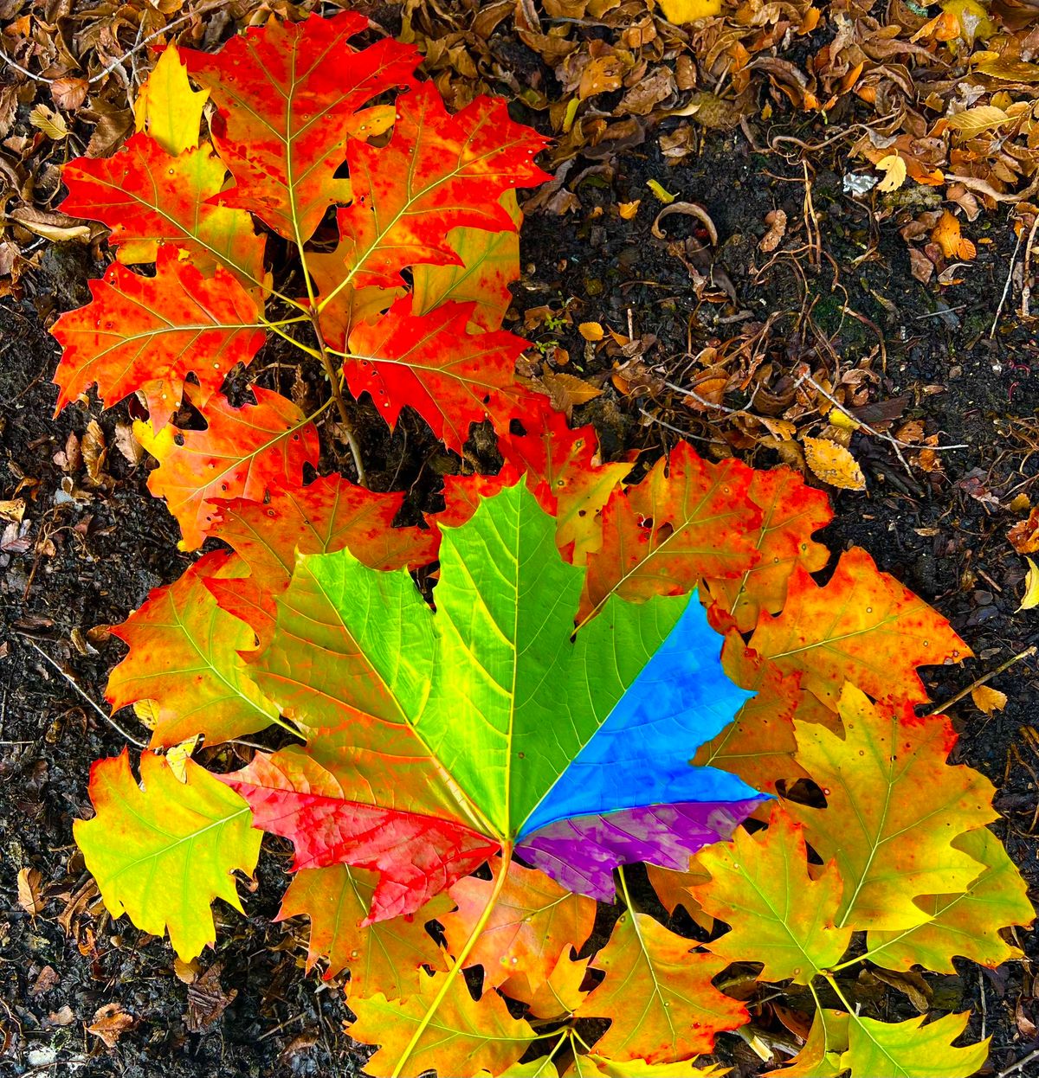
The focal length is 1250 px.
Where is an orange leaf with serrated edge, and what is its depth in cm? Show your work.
Pixel: (890, 810)
Edge pixels: (858, 689), (914, 924)
Span in the image = √((914 − 858)² + (924 − 689)²) = 242 px
Real span ≈ 8.0 cm
Depth = focal length × real span ÷ span in the image = 1250 × 8.0 ÷ 242 = 41.3 cm
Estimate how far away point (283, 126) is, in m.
0.418
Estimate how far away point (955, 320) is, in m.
0.511
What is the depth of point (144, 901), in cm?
42.0
